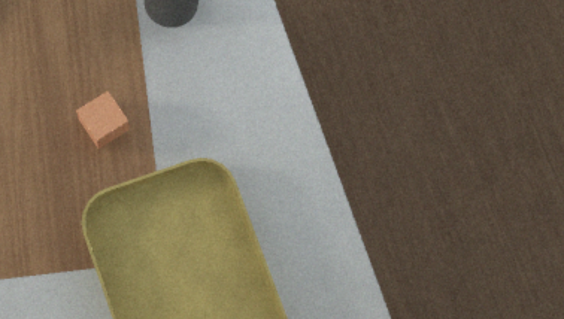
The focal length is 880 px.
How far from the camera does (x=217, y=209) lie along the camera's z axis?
114.7 centimetres

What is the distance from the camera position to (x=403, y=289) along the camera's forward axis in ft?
5.989

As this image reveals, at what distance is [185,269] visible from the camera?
1123 mm

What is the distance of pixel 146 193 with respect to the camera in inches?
44.74

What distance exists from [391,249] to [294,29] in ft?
1.686

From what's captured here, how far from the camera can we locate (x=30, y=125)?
113.4 centimetres

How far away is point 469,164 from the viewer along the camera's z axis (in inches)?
75.03

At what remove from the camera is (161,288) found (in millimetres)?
1113

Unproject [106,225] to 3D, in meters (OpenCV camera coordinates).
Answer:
(-0.226, 0.086, 1.119)

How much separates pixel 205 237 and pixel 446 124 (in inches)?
36.18

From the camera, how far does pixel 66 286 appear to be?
43.24 inches

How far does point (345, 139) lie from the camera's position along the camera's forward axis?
1.875m

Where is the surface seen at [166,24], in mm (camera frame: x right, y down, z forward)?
(-157, -183, 1184)

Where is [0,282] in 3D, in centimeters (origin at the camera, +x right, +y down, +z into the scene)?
(-35.7, 15.6, 108.6)
